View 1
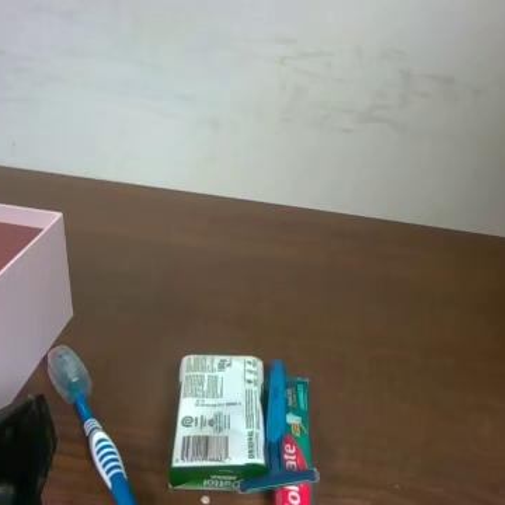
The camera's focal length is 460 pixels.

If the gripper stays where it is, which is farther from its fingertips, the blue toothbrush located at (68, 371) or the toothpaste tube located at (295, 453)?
blue toothbrush

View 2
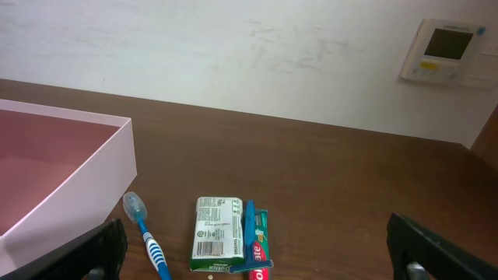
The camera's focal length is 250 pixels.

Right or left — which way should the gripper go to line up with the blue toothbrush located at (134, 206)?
left

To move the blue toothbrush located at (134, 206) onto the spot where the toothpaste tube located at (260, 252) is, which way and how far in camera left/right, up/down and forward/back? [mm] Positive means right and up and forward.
[143, -37, -36]

